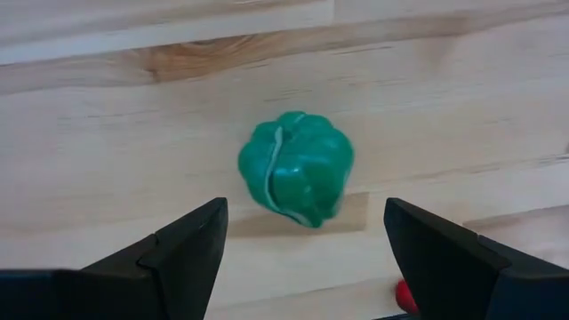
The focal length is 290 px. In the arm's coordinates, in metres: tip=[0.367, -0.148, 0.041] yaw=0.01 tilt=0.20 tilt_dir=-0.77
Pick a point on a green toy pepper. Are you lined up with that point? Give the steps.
Green toy pepper: pixel (295, 169)
Going straight down, the gripper lands at: (306, 193)
Offset right in the image ≈ -0.004 m
Offset up in the image ≈ 0.010 m
Image right, in the arm's axes = (cos(yaw), sin(yaw)) = (cos(0.01), sin(0.01)) = (1.000, 0.010)
Image up, in the arm's axes = (-sin(yaw), cos(yaw)) = (-0.010, 1.000)
Move = offset right × image right + offset up × image up = -0.004 × (1.000, 0.010) + 0.010 × (-0.010, 1.000) = (-0.004, 0.010) m
New position = tip + move = (0.367, -0.148) + (-0.004, 0.010) = (0.363, -0.138) m
Length of the move = √((-0.004)² + 0.010²) = 0.011 m
Lined up (within 0.02 m)? 0.011 < 0.02, so yes
